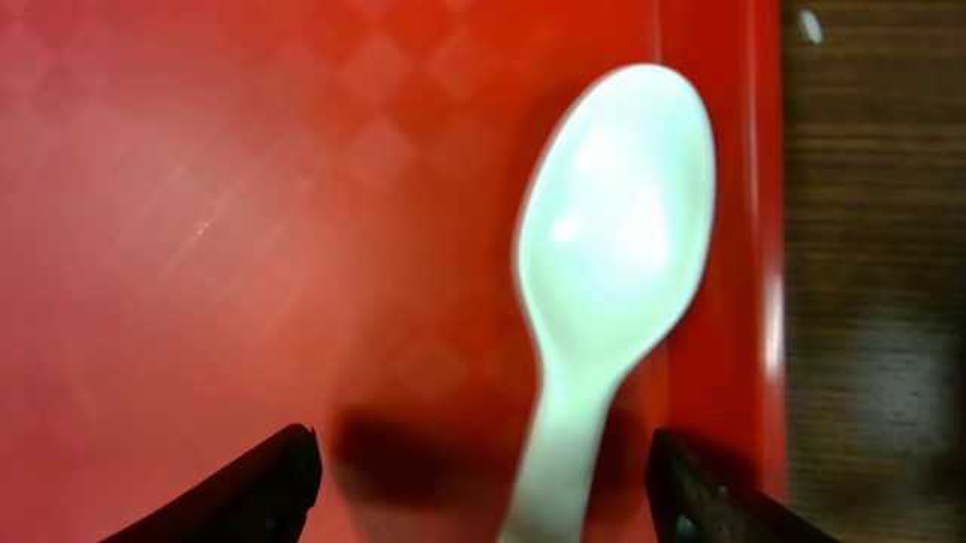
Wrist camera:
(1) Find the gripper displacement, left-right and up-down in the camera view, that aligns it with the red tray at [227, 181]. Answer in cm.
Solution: Left: 5.4 cm, up: 4.5 cm
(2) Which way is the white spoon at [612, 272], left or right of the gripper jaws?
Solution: Right
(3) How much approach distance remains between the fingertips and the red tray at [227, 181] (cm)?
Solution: 3.0 cm
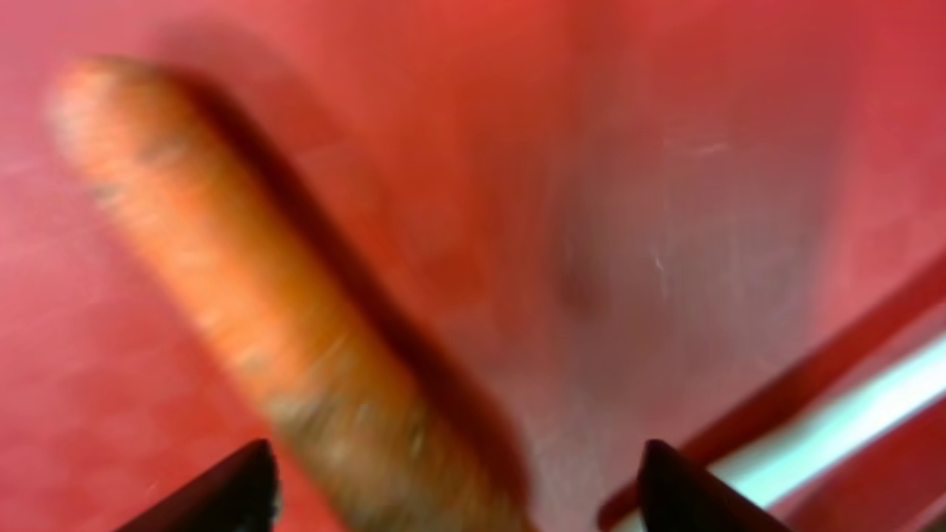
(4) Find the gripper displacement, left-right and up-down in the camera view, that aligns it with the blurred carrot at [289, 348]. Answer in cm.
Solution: Left: 2.7 cm, up: 2.7 cm
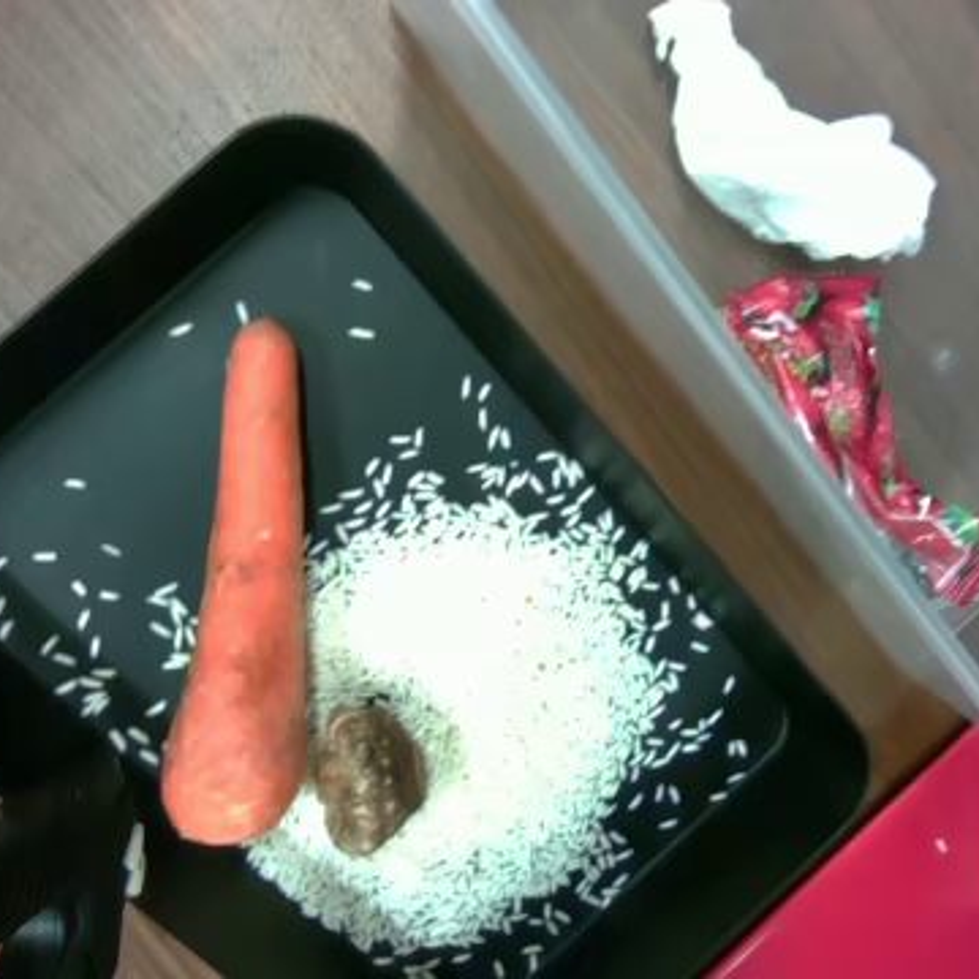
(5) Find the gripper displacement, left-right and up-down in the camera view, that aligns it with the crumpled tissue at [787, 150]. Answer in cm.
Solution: Right: 6.4 cm, up: 4.9 cm
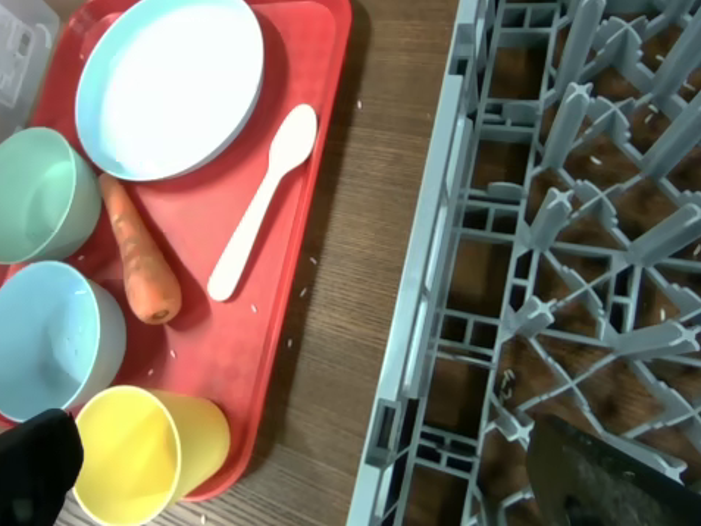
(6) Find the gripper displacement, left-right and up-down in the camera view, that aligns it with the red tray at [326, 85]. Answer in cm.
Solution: Right: 1.8 cm, up: 4.2 cm
